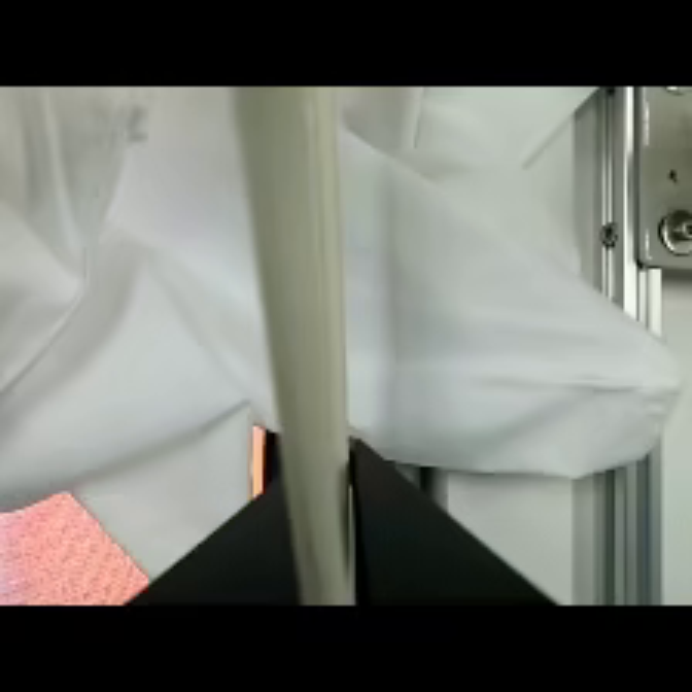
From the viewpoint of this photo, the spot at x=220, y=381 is 26.0 centimeters away.
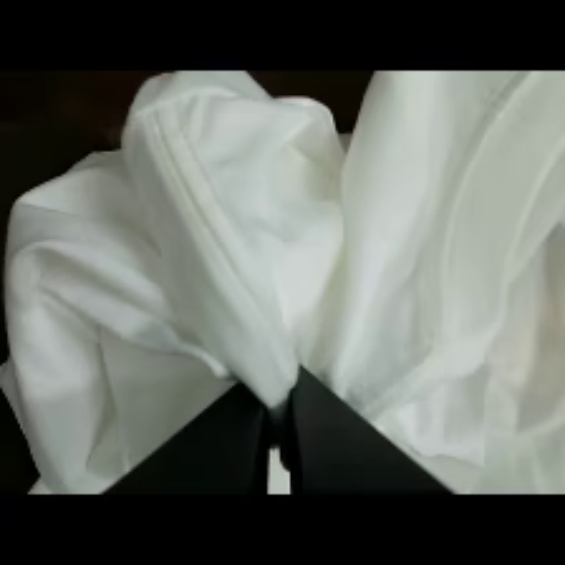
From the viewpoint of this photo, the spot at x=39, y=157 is 19.4 centimeters away.
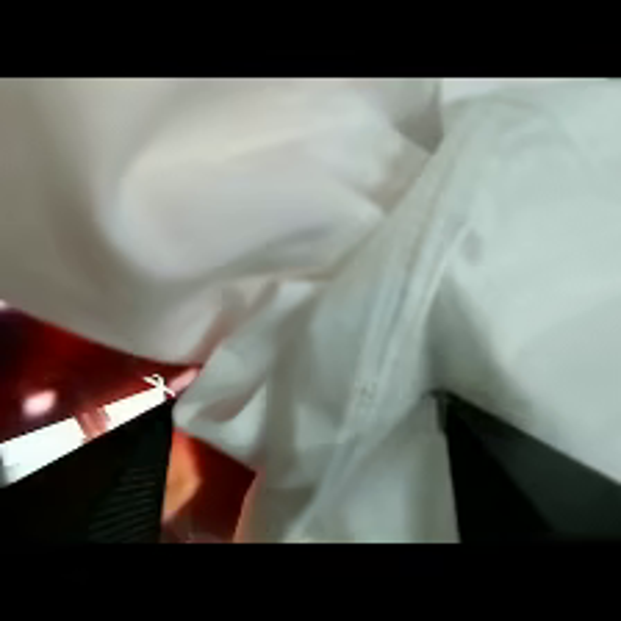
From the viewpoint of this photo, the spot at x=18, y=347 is 12.7 centimeters away.
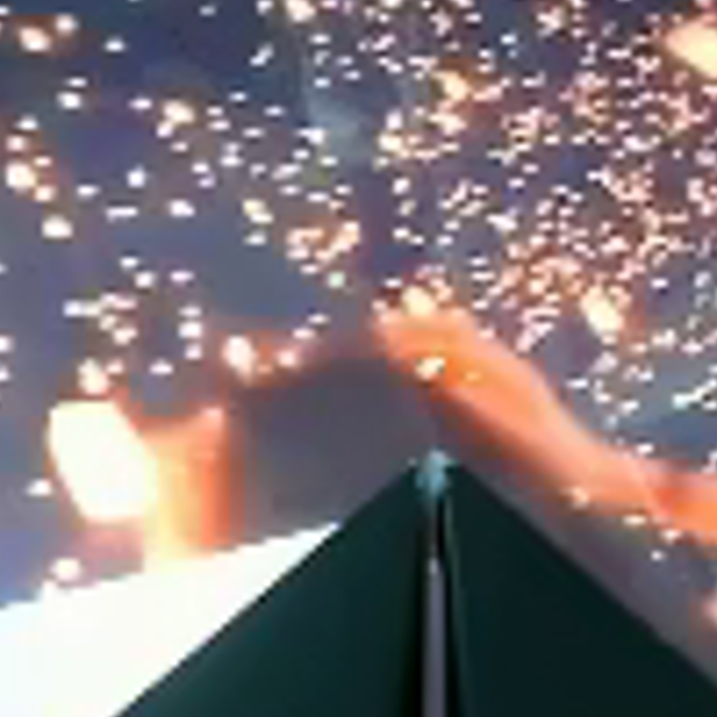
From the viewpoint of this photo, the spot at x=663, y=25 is 86.6 centimeters away.
